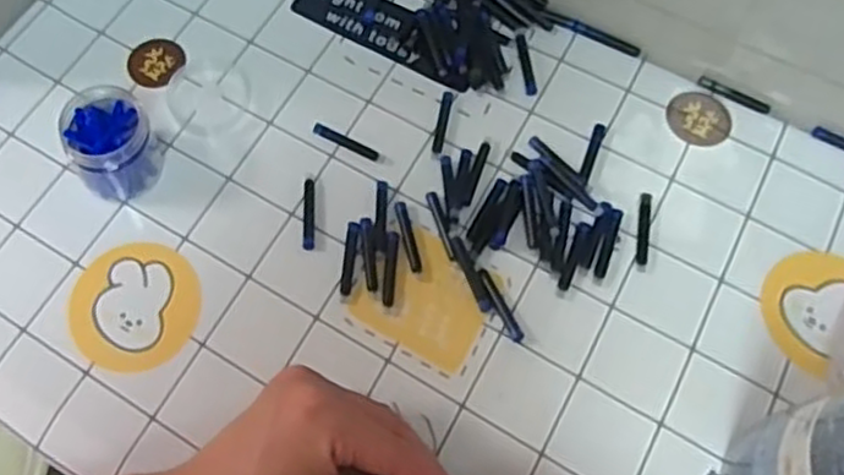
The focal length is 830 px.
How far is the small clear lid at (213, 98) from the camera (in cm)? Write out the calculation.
Endpoints: (165, 99), (250, 99)
Real size ≈ 5.7 cm
Apparent size = 250 - 165 = 85 px
Depth = focal length × real size / apparent size = 830 × 5.7 / 85 = 55.7 cm
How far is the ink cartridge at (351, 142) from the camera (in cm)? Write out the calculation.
Endpoints: (313, 127), (381, 159)
Real size ≈ 4.9 cm
Apparent size = √((381 - 313)² + (159 - 127)²) = 75 px
Depth = focal length × real size / apparent size = 830 × 4.9 / 75 = 54.2 cm
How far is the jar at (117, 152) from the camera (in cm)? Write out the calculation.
Endpoints: (85, 91), (137, 197)
Real size ≈ 7.3 cm
Apparent size = √((137 - 85)² + (197 - 91)²) = 118 px
Depth = focal length × real size / apparent size = 830 × 7.3 / 118 = 51.3 cm
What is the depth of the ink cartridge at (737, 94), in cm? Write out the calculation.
Endpoints: (697, 81), (771, 111)
Real size ≈ 5.3 cm
Apparent size = √((771 - 697)² + (111 - 81)²) = 80 px
Depth = focal length × real size / apparent size = 830 × 5.3 / 80 = 55.0 cm
